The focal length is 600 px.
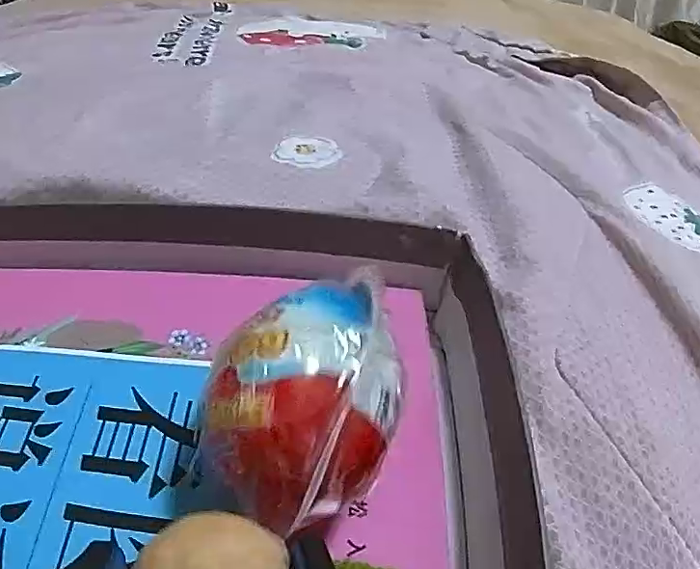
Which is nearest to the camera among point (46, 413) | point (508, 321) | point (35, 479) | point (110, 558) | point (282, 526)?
point (110, 558)

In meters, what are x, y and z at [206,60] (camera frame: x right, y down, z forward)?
(-0.103, -0.182, 0.441)

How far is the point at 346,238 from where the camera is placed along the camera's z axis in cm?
23.4

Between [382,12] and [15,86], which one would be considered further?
[382,12]

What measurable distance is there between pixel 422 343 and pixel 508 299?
46mm

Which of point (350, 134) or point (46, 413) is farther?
point (350, 134)

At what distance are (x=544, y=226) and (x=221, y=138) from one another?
17.8 centimetres

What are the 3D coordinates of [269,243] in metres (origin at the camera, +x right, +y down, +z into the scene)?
(-0.031, -0.016, 0.233)

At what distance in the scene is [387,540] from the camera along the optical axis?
6.05 inches

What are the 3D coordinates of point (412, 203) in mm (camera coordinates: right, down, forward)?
(30, -39, 281)

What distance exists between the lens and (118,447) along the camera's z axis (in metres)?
0.166

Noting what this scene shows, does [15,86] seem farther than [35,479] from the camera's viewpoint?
Yes

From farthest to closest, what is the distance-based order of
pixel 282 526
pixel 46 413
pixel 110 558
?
pixel 46 413 → pixel 282 526 → pixel 110 558

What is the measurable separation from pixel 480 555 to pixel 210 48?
450 millimetres

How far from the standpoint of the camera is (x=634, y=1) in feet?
7.178

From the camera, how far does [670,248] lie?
30.3 cm

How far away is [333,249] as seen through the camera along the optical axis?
0.235 m

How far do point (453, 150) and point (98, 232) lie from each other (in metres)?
0.200

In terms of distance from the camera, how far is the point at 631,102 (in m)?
0.498

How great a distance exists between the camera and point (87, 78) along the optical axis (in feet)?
1.322

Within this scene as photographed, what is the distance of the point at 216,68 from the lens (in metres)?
0.422

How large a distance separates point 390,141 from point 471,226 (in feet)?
0.287

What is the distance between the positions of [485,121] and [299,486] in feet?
1.030
